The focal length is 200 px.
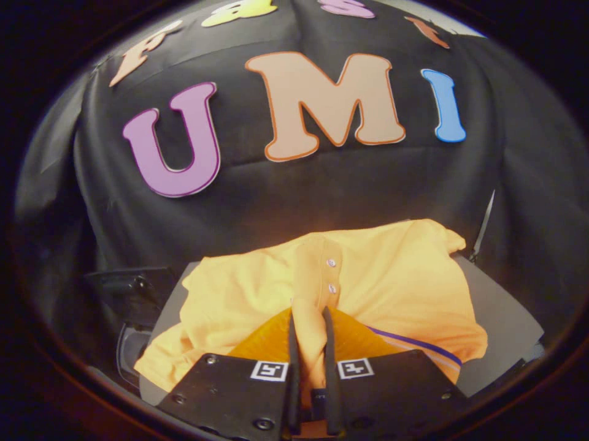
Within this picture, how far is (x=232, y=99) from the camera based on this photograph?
427mm

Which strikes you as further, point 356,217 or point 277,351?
point 356,217

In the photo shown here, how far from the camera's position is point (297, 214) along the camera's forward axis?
593mm

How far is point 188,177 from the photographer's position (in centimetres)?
51.9

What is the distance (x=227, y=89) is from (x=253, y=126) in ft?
0.514

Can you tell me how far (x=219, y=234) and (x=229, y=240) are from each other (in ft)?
0.125

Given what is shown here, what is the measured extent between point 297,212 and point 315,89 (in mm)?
414

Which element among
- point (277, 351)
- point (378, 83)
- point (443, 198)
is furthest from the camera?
point (443, 198)

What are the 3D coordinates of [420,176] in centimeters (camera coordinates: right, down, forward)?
(39.3, -16.5, 53.3)

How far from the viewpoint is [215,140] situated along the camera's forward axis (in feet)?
1.563

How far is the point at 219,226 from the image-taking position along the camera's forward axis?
0.602 metres

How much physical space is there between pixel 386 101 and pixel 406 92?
0.090m

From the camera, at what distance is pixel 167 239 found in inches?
24.23

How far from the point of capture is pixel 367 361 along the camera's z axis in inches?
2.44

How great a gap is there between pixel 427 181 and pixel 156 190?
34.03 inches

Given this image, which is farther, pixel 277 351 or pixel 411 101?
pixel 411 101

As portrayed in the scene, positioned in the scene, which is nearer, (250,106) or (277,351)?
(277,351)

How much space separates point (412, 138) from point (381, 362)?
639 mm

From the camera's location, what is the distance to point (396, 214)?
601mm

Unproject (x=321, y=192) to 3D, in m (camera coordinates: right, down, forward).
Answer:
(0.077, -0.092, 0.564)

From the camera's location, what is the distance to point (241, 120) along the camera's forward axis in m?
0.461

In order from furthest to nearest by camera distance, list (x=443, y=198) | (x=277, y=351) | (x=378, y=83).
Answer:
(x=443, y=198), (x=378, y=83), (x=277, y=351)

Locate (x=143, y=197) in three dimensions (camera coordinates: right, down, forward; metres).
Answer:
(-0.508, -0.093, 0.532)
